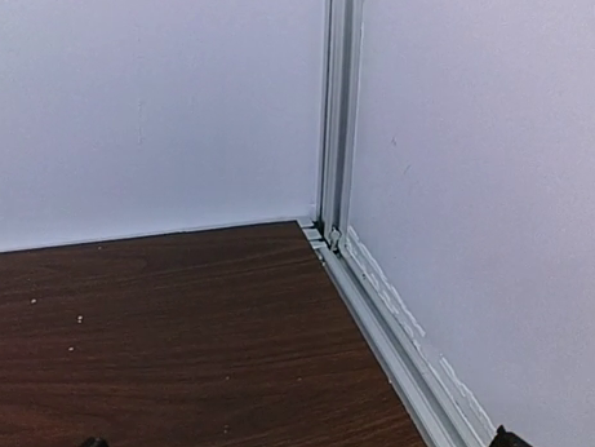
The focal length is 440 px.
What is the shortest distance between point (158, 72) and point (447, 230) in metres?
0.31

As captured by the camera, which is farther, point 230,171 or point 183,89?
point 230,171

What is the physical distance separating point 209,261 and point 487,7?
0.32 m

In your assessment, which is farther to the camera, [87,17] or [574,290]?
[87,17]

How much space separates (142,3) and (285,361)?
1.147 feet

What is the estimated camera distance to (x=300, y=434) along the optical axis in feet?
0.79

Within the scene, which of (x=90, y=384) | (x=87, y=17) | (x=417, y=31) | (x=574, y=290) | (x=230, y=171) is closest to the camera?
(x=574, y=290)

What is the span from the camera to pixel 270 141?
0.47m

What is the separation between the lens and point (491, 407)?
25.1 cm

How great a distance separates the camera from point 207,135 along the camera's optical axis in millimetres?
446

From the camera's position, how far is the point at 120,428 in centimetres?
23.3

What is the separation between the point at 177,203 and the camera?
46.9 centimetres

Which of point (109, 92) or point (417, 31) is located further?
point (109, 92)

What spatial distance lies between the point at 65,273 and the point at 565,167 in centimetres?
41.0

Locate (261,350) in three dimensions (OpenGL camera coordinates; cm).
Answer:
(-2.6, -9.1, -30.3)

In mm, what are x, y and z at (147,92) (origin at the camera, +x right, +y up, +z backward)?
(-150, 132, -411)

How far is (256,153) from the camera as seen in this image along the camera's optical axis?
0.47 metres

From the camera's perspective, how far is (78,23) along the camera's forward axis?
0.36 m

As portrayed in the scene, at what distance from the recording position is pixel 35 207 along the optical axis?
1.383 feet

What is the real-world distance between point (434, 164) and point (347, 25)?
0.19m

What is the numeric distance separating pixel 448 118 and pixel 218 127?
0.24 m

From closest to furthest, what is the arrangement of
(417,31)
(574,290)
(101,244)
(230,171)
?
(574,290), (417,31), (101,244), (230,171)

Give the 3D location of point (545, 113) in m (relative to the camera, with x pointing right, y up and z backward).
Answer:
(0.131, 0.059, -0.202)
